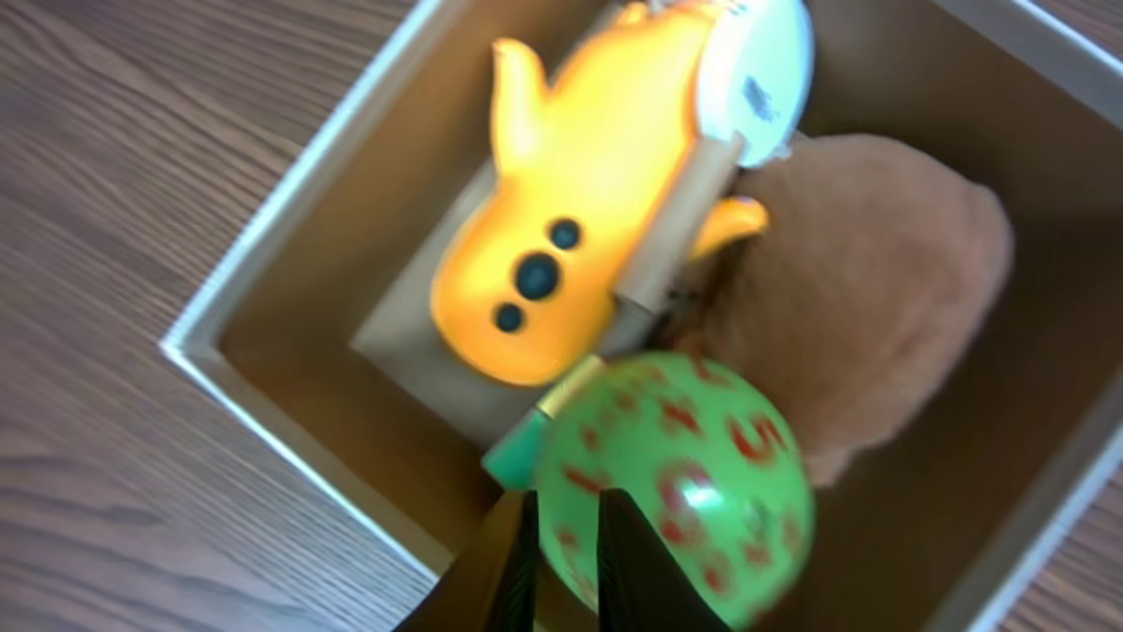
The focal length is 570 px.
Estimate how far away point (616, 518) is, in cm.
8.0
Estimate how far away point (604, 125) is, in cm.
17.1
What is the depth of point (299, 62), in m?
0.24
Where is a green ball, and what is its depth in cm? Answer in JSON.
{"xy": [669, 432], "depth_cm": 11.9}
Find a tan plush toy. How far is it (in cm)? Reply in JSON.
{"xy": [839, 308], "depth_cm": 14.1}
